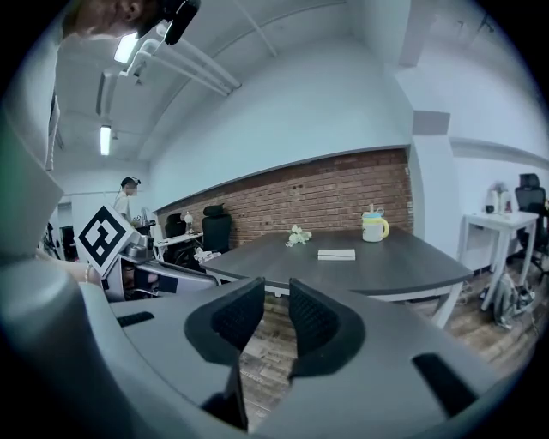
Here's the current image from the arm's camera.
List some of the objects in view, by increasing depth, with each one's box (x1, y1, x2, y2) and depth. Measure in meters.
1. yellow and white pitcher: [362, 204, 389, 242], 0.608 m
2. white side table: [154, 232, 203, 262], 1.349 m
3. black office chair: [202, 205, 232, 253], 1.614 m
4. black office chair: [164, 213, 195, 265], 1.646 m

